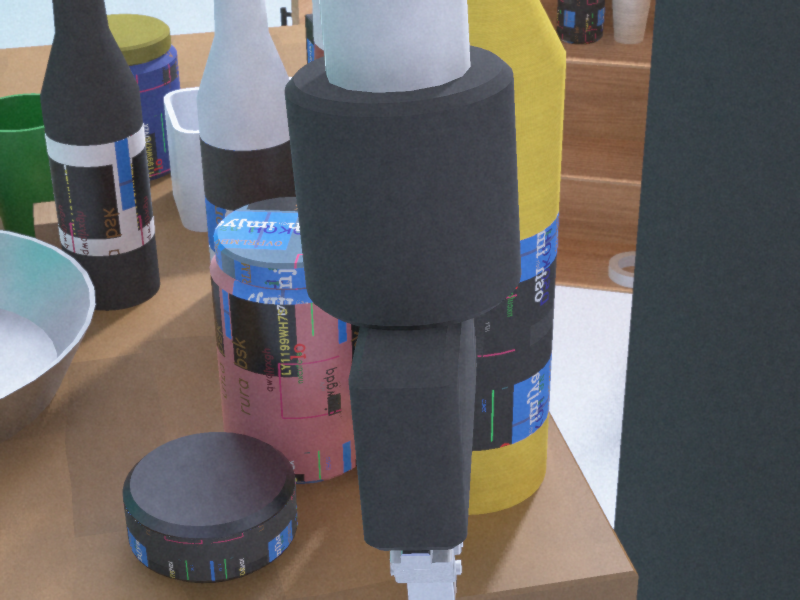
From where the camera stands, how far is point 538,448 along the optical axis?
0.741m

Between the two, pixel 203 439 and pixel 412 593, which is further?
pixel 203 439

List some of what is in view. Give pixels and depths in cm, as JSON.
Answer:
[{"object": "jar", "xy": [280, 344], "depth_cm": 71.1}]

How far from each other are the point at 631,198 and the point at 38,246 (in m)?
2.178

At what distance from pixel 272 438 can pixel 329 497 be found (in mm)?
44

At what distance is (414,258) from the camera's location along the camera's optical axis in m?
0.414

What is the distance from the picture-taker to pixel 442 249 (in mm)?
414

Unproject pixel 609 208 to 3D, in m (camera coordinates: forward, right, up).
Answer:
(2.983, 0.435, 0.190)

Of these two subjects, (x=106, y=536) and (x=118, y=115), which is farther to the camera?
(x=118, y=115)

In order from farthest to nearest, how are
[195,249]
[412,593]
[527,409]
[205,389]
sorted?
[195,249], [205,389], [527,409], [412,593]

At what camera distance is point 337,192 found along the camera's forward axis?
1.351 ft

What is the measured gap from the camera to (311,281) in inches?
17.28

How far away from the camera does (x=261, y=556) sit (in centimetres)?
69.3

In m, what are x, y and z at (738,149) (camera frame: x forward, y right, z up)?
(1.323, 0.312, 0.139)

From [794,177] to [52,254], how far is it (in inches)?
25.29

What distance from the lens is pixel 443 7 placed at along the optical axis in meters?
0.401

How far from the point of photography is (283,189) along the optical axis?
879mm

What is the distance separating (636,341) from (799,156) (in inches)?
19.21
